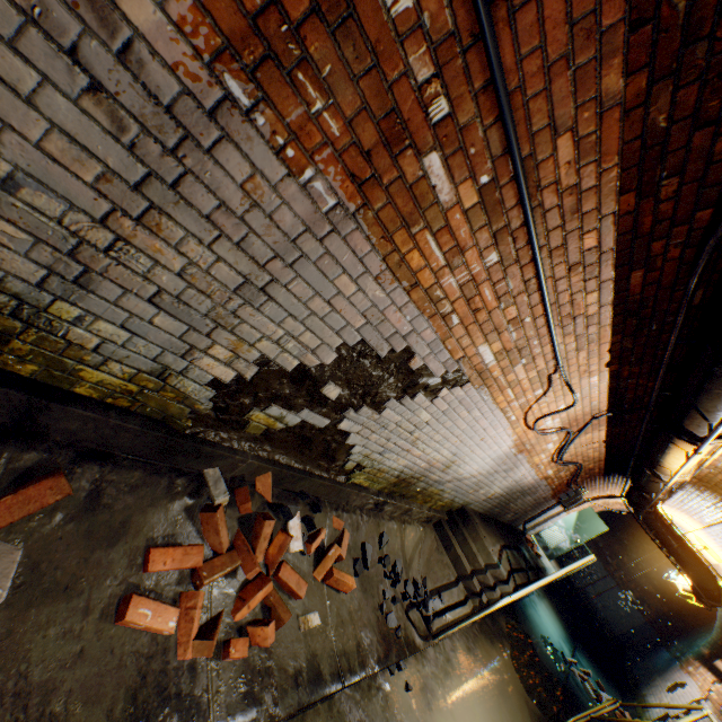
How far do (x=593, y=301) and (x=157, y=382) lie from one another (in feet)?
9.75

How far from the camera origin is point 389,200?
1.64 meters

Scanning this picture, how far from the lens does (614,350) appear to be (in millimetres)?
3334

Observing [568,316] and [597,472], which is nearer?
[568,316]

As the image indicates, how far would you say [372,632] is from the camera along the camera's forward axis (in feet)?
11.4

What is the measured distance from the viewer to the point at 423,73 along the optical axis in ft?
4.30

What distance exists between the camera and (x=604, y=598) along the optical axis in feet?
51.9

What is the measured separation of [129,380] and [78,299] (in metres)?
0.51

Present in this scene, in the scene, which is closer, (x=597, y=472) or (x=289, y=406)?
(x=289, y=406)

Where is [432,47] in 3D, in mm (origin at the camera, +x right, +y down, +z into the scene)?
(250, -1091, 1258)

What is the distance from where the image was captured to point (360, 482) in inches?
152

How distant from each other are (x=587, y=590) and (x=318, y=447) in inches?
763

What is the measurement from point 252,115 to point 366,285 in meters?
0.93

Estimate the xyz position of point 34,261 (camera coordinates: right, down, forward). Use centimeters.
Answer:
(-119, -36, 132)

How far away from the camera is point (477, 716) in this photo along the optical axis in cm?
435

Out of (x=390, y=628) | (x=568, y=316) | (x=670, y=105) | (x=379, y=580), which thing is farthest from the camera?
(x=379, y=580)

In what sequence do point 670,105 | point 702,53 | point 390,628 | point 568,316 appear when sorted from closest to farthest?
point 702,53 < point 670,105 < point 568,316 < point 390,628

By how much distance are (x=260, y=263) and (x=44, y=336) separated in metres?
0.95

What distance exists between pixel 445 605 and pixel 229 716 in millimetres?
3608

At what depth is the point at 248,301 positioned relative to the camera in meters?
1.77

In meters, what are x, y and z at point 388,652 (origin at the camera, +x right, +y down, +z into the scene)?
(0.27, 2.82, 3.49)

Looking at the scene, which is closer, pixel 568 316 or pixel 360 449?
pixel 568 316

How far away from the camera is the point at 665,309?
2781mm
